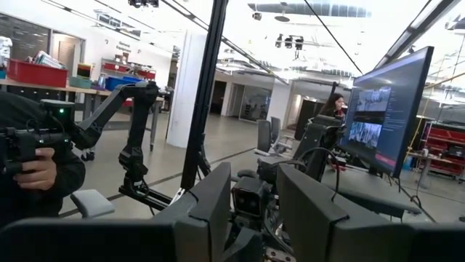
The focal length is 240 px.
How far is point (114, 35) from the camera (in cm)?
499.6
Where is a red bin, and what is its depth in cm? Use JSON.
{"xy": [25, 72], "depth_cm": 221.1}
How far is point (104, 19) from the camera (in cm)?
474.2
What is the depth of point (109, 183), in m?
2.636
